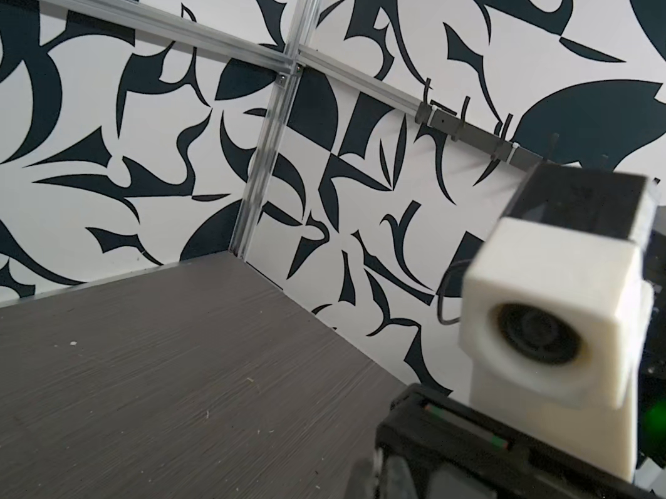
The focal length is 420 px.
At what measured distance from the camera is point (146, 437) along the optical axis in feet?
1.77

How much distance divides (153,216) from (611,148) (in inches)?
31.59

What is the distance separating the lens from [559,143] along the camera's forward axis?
65.5 centimetres

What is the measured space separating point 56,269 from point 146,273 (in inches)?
5.86

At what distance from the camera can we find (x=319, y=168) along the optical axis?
3.009ft

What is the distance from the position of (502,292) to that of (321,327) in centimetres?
79.9

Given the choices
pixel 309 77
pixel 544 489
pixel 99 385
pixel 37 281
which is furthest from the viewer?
pixel 309 77

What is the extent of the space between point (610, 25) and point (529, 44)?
0.12 metres

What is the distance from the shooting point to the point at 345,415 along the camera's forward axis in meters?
0.68

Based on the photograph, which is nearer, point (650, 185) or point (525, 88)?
point (650, 185)

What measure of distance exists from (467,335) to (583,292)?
0.111ft

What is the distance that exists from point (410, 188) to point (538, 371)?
73.3 cm

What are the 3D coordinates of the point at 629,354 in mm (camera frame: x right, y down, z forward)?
(63, 21, 82)

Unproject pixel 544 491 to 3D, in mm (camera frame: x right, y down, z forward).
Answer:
(61, 64, 115)

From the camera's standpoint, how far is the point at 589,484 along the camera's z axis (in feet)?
0.39

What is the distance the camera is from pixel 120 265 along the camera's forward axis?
2.673 ft

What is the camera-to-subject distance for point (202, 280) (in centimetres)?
87.5

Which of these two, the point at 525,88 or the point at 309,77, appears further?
the point at 309,77

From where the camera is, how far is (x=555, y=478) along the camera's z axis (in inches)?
4.83

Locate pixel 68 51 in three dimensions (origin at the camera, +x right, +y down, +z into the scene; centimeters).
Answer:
(-34.5, -24.6, 59.3)

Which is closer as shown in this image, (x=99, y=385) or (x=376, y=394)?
(x=99, y=385)

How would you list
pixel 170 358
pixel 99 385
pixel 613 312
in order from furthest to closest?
pixel 170 358 → pixel 99 385 → pixel 613 312

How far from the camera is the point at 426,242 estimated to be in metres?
0.81
